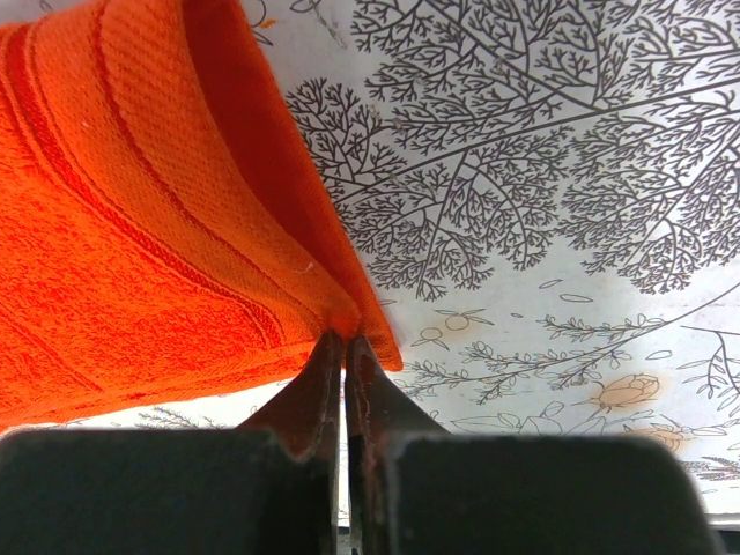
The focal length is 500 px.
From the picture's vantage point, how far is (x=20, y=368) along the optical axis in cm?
17.4

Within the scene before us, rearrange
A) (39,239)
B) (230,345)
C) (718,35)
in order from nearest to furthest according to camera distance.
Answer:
(718,35)
(39,239)
(230,345)

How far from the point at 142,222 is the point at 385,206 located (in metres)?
0.061

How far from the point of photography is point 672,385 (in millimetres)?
165

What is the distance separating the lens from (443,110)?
0.104 m

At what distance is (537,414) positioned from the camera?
182 millimetres

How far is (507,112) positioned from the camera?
0.103 m

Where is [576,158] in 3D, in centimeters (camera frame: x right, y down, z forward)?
(4.4, -2.5, 11.0)

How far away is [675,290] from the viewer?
135 mm

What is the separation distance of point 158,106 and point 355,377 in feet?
0.228

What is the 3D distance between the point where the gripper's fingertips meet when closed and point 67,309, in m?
0.087

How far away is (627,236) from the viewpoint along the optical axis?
12.4cm

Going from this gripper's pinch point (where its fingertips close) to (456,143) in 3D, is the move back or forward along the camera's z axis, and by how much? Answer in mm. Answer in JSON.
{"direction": "back", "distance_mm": 40}

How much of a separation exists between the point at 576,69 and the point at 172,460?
9.7 cm

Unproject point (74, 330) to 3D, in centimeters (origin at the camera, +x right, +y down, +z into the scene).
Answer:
(-9.6, 1.7, 15.8)

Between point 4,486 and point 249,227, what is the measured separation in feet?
0.318

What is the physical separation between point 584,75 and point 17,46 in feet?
0.359

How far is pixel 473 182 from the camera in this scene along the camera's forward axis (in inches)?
4.53

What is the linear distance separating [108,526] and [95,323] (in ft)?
0.475

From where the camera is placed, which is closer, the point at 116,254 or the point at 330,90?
the point at 330,90

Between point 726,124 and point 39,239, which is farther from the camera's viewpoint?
point 39,239

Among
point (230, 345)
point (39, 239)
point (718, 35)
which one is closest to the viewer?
point (718, 35)

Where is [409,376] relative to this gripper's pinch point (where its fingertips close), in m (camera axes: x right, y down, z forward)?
(0.021, 0.014, 0.020)

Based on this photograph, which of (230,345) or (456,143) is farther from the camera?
(230,345)

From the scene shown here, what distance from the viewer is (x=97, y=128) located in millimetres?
103

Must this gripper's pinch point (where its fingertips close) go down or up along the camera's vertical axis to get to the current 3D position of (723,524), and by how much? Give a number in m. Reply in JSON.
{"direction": "down", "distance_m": 0.096}

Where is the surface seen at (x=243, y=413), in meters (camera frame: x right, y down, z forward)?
(-0.050, 0.053, 0.193)
